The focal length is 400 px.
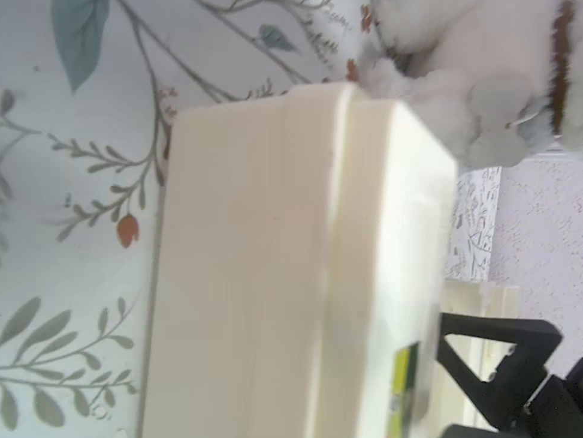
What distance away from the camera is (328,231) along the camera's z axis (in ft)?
0.38

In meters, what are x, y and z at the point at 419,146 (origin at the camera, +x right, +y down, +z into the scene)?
(0.040, -0.021, 0.123)

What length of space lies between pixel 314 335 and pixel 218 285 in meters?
0.04

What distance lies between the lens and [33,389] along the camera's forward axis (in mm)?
136

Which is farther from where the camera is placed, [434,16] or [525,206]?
[525,206]

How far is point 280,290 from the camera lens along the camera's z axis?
12.3cm

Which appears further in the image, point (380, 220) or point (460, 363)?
point (460, 363)

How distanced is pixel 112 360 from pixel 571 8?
11.34 inches

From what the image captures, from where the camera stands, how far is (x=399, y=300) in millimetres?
120

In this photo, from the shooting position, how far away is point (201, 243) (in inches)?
5.79

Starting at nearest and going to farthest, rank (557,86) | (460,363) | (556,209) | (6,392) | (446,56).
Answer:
1. (6,392)
2. (460,363)
3. (557,86)
4. (446,56)
5. (556,209)

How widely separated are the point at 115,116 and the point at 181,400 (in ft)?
0.31

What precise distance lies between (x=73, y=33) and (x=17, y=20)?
1.4cm

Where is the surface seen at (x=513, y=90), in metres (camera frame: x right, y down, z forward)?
(0.132, -0.072, 0.225)

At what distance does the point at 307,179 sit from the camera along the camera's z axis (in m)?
0.12

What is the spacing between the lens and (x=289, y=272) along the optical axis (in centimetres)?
12.2

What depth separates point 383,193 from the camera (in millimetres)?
108

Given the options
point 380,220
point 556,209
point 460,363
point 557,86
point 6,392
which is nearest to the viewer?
point 380,220

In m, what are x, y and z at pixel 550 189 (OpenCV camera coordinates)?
(0.514, -0.056, 0.722)

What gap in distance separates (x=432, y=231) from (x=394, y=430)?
0.215ft

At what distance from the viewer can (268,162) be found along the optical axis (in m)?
0.13

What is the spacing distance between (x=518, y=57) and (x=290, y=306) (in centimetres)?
20.8

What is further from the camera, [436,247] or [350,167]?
[436,247]
